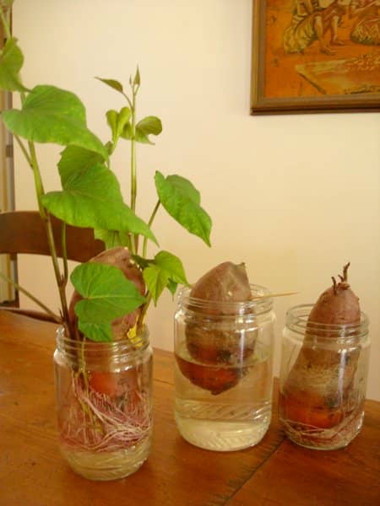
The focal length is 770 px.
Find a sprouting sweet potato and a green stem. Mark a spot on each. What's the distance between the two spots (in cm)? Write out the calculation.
Sprouting sweet potato: pixel (323, 362), depth ≈ 68.6 cm
Green stem: pixel (49, 233), depth ≈ 60.3 cm
Offset across the image ≈ 25.6 cm
Depth offset = 68.6 − 60.3 = 8.3 cm
Straight-line distance = √(offset across the image² + depth offset²) = √(25.6² + 8.3²) = 26.9 cm
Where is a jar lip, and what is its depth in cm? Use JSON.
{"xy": [228, 306], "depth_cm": 67.9}
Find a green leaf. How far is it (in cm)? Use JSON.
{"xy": [92, 198], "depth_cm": 57.9}
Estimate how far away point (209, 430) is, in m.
0.70
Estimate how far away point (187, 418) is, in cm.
70.8
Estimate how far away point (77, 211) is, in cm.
56.8
